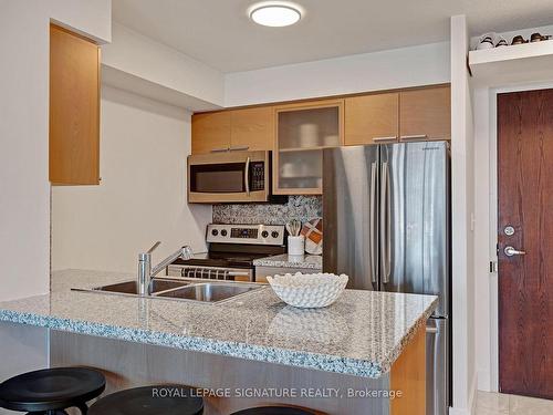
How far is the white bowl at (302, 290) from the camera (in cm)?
158.7
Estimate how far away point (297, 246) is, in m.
3.818
